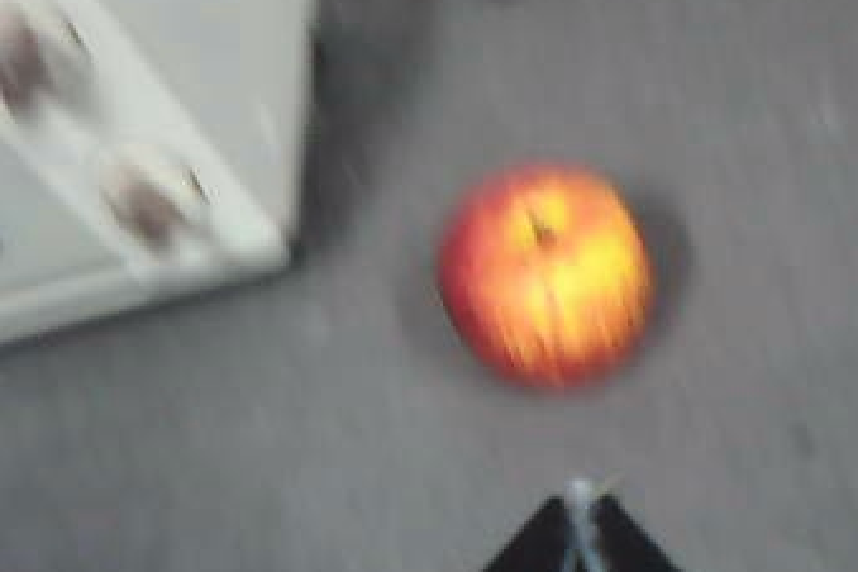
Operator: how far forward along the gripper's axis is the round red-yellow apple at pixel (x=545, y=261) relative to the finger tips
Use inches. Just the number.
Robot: 9.3
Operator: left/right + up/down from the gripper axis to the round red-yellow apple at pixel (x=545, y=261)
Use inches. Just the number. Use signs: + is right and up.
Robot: [-0.5, -2.0]
